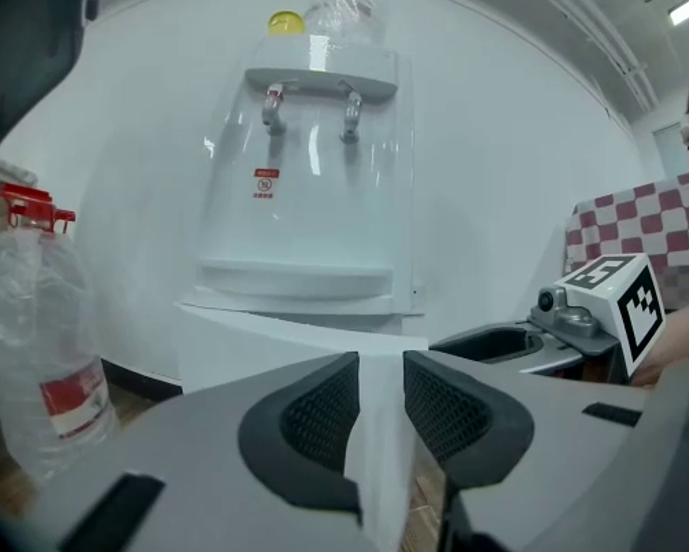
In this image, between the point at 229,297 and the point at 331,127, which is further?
the point at 331,127

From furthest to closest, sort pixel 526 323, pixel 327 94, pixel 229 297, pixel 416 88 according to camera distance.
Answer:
pixel 416 88, pixel 327 94, pixel 229 297, pixel 526 323

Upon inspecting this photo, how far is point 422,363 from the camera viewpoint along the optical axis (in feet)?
0.311

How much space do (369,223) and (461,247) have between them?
41.6cm

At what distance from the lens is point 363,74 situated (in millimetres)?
228

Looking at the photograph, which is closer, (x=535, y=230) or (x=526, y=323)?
(x=526, y=323)

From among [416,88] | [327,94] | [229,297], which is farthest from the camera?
[416,88]

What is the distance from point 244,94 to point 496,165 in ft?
2.513

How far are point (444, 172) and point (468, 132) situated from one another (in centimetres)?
22.0

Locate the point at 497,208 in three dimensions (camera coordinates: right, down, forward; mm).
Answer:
(506, -222, 548)

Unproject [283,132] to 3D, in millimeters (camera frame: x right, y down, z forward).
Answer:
(-96, -204, 259)

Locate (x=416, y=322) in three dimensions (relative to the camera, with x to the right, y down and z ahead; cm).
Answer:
(19.5, 13.0, 54.4)

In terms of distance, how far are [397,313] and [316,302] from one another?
10.0 centimetres

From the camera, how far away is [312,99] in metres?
0.256

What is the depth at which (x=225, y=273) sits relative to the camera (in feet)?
0.725

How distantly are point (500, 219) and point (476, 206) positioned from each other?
0.105 m

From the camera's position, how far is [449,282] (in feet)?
1.792

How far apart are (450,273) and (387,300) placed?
15.44 inches

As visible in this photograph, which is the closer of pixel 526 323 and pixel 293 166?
pixel 526 323

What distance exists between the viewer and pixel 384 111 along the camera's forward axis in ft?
0.844

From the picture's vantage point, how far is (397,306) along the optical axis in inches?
9.87

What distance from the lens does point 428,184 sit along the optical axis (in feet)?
1.758

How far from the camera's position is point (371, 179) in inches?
10.63
